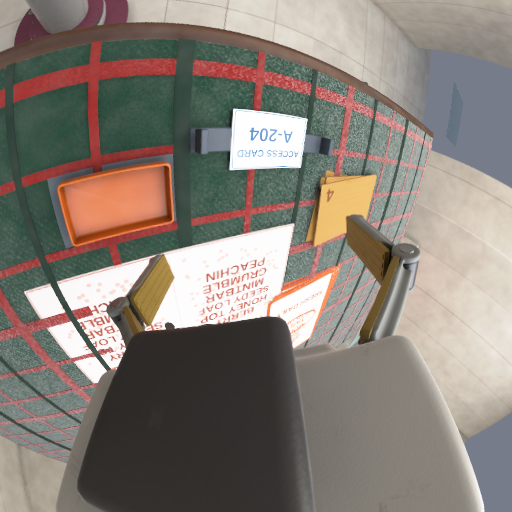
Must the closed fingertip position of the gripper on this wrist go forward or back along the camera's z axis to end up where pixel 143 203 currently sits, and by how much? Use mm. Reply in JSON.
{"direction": "forward", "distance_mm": 90}

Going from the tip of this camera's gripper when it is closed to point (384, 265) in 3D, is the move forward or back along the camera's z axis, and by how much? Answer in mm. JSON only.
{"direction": "back", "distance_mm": 60}

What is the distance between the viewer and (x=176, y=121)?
0.770 feet

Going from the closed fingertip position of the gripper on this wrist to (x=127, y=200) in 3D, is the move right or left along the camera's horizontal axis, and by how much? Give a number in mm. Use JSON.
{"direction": "left", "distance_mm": 161}

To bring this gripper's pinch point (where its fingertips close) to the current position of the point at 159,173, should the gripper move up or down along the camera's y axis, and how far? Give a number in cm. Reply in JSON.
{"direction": "up", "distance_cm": 9.8}

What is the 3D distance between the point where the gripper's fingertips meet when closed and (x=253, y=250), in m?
0.250

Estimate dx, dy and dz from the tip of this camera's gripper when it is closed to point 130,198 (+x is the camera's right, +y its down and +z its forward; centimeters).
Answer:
(-15.7, -6.6, 7.6)

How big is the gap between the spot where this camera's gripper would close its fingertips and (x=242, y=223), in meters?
0.216

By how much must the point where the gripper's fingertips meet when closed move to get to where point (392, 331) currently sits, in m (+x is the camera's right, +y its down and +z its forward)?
(0.054, 0.035, -0.099)

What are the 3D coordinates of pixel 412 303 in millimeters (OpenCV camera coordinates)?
(1300, 395, 1542)

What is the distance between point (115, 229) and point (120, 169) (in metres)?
0.080

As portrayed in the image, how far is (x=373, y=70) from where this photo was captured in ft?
3.910

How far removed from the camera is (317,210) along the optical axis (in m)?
0.464

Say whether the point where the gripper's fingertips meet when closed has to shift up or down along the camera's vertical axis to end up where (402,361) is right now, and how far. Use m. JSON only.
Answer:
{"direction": "down", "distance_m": 0.030}

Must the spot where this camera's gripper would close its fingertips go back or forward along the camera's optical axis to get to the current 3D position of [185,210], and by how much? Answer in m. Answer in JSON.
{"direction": "forward", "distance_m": 0.136}

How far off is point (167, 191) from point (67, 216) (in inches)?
5.28

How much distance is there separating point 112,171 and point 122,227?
3.07 inches

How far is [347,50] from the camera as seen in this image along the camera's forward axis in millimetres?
997

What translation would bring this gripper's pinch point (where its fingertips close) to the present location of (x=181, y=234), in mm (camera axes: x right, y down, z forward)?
(-111, -26, 153)

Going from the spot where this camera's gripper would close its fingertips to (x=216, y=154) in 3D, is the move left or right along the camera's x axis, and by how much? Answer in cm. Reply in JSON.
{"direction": "left", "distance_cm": 5.4}
